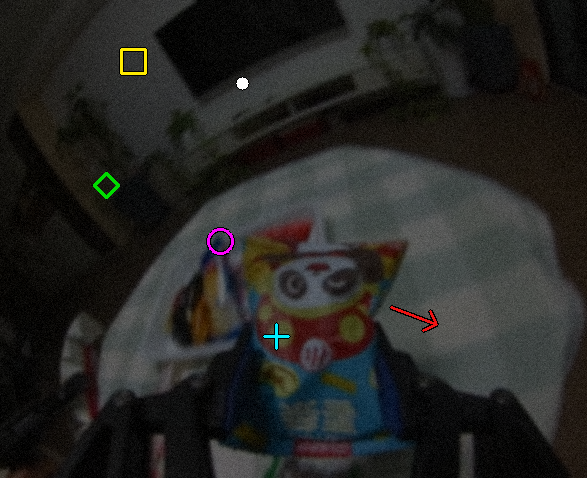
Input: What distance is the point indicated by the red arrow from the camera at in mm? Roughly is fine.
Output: 193mm
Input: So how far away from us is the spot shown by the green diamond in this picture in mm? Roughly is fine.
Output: 2299mm
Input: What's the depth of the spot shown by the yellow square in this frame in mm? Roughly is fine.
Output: 1708mm
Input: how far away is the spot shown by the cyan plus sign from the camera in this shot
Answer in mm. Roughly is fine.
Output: 88mm
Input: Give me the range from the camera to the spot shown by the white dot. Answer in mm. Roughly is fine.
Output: 1929mm
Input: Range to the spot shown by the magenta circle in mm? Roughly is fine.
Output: 330mm
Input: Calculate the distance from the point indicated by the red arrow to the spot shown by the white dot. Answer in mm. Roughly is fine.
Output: 2253mm
